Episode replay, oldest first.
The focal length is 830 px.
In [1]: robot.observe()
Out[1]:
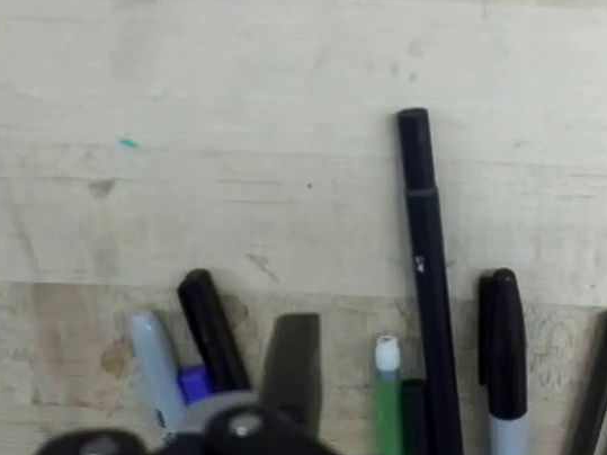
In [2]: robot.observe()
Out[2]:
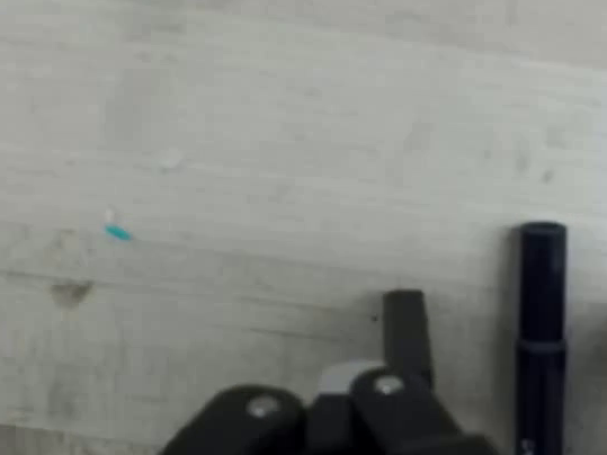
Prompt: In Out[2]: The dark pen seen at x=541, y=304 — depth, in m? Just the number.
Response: 0.156

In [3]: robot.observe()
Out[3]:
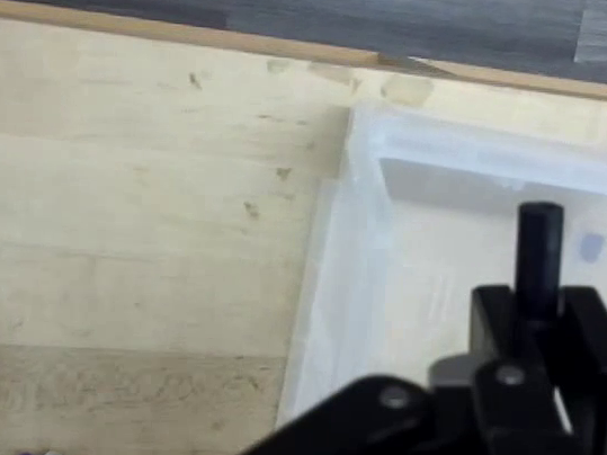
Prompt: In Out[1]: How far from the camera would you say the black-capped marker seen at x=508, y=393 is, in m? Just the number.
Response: 0.257

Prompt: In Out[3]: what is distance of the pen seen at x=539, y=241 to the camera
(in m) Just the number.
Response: 0.168

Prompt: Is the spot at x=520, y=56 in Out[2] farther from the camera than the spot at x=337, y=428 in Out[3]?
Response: yep

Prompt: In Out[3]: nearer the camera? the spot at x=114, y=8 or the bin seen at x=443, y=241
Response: bin seen at x=443, y=241

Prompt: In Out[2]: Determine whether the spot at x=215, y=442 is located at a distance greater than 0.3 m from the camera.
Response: nope

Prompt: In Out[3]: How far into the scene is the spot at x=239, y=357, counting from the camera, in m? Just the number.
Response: 0.387

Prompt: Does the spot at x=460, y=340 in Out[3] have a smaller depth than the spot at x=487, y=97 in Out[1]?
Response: nope

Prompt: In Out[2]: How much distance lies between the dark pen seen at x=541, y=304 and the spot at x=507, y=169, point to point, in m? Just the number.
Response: 0.027

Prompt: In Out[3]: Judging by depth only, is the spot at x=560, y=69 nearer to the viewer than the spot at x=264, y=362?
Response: nope

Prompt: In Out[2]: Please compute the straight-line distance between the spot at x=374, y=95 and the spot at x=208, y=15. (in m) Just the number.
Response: 0.034

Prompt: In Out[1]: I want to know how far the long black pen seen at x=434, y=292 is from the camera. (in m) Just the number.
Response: 0.250

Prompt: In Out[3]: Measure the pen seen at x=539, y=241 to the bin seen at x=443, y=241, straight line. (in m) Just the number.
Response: 0.214

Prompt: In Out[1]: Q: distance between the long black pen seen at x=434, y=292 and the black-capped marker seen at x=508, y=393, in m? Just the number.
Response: 0.042

